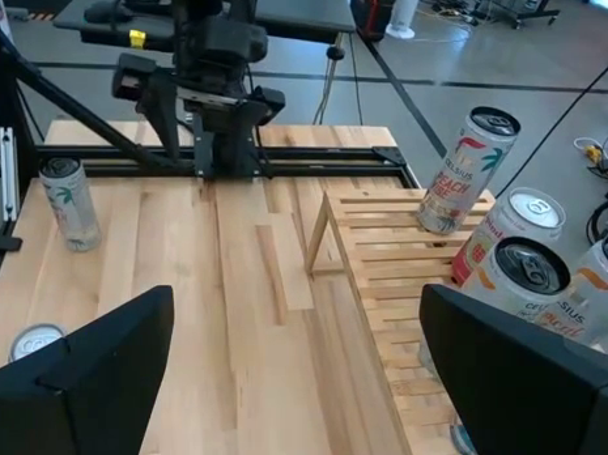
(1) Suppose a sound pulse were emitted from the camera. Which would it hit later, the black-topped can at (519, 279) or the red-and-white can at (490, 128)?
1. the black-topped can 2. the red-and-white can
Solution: 2. the red-and-white can
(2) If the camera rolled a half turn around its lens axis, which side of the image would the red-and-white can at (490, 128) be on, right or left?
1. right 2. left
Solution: 2. left
